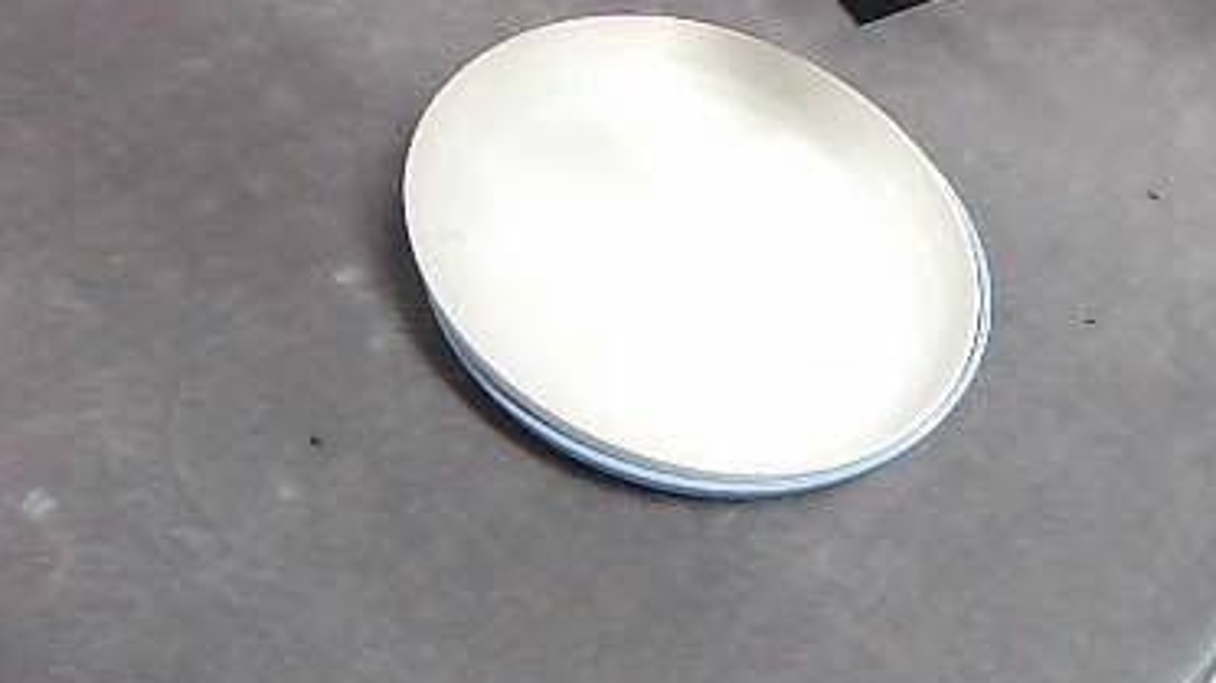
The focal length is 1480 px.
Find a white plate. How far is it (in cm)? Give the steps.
Pixel: (694, 256)
Opposite edges: (406, 162), (980, 353)
Size in the image = √((980 - 406)² + (353 - 162)²) = 605 px
Physical size ≈ 20.7 cm
Distance from the camera = focal length × physical size / size in the image = 1480 × 20.7 / 605 = 50.6 cm
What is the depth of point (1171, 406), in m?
0.553
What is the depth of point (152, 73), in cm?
54.5
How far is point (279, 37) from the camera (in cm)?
56.9
